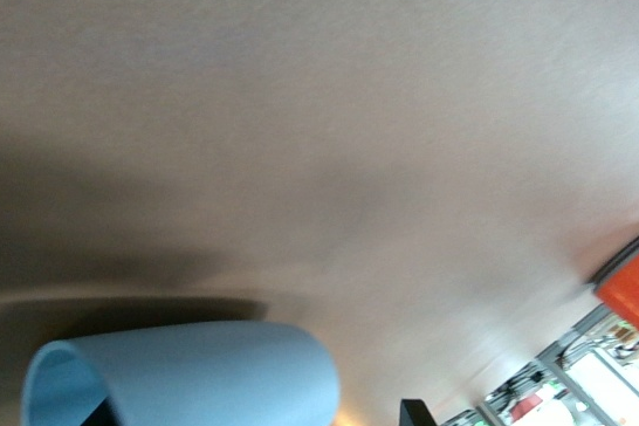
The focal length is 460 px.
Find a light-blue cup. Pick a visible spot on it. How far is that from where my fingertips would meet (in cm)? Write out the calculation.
Where the fingertips would meet: at (266, 423), depth ≈ 16.4 cm
Light-blue cup: at (222, 404), depth ≈ 13.7 cm
Forward = object depth − fingertip depth = 13.7 − 16.4 = -2.7 cm
Right of the fingertips ≈ -1.2 cm
Down from the fingertips ≈ -1.6 cm
Total distance = √(forward² + right² + down²) = √((-2.7)² + (-1.2)² + (-1.6)²) = 3.4 cm
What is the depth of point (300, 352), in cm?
17.7
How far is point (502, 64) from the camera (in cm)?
17.6
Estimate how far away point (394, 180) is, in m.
0.195
